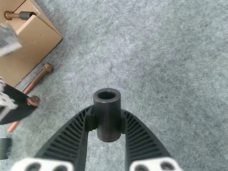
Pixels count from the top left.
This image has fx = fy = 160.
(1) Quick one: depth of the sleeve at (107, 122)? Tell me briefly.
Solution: That's 11.6 cm.
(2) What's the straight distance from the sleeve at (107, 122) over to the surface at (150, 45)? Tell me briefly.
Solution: About 16.0 cm.
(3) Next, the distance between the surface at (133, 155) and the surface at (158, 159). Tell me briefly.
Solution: Straight line: 1.4 cm.
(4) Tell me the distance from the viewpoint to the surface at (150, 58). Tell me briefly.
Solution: Somewhere near 23.3 cm.
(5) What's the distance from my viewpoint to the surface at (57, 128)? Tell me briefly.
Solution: The camera is 25.5 cm from the surface at (57, 128).
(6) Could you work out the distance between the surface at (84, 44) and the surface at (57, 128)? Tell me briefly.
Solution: I'd say 14.8 cm.
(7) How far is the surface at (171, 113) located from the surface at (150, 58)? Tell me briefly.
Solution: It's about 8.2 cm.
